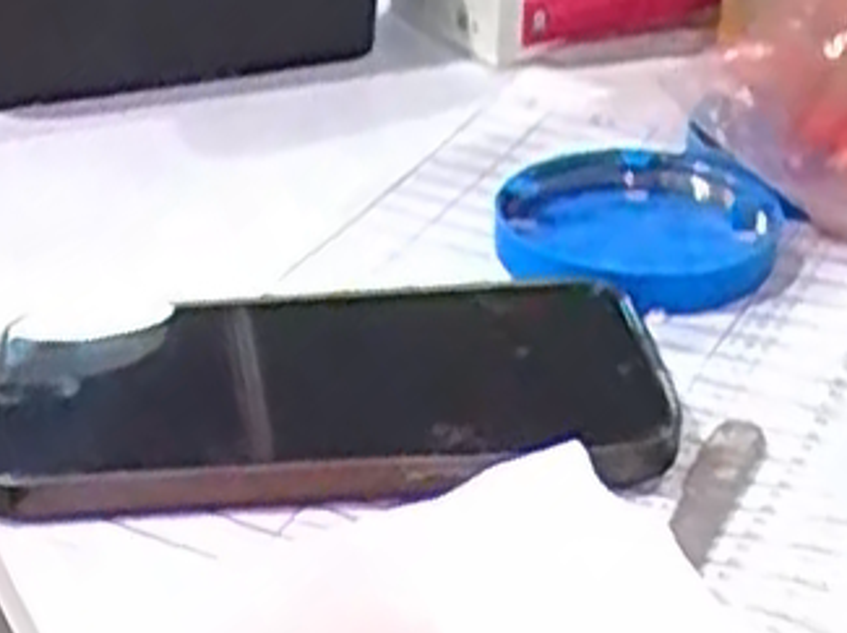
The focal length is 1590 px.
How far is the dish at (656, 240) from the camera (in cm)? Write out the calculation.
Edge pixels: (494, 220), (780, 240)
Real size: about 8.2 cm
Apparent size = sqrt((780 - 494)^2 + (240 - 220)^2) = 287 px
Depth = focal length * real size / apparent size = 1590 * 8.2 / 287 = 45.4 cm
